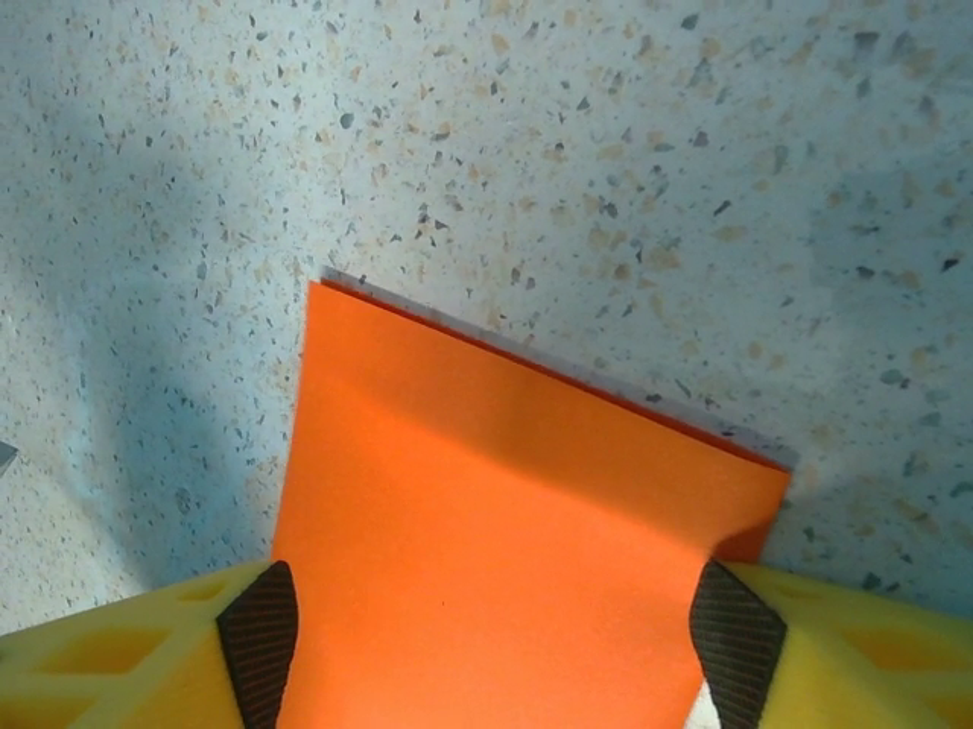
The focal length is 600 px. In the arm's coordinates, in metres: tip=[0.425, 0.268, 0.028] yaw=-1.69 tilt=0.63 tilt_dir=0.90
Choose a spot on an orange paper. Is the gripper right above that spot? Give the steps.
Orange paper: at (497, 535)
Going straight down, the gripper lands at: (545, 551)
Error right in the picture ≈ -0.010 m
Error up in the picture ≈ 0.001 m
Picture right, in the arm's axes = (cos(yaw), sin(yaw)) = (cos(-1.69), sin(-1.69)) = (-0.119, -0.993)
Picture up, in the arm's axes = (-sin(yaw), cos(yaw)) = (0.993, -0.119)
Move = error right · picture right + error up · picture up = -0.010 · (-0.119, -0.993) + 0.001 · (0.993, -0.119) = (0.002, 0.010) m
Goal = tip + move = (0.425, 0.268) + (0.002, 0.010) = (0.427, 0.278) m
Distance to move = √(0.002² + 0.010²) = 0.010 m
Lined up (within 0.02 m)? 0.010 < 0.02, so yes
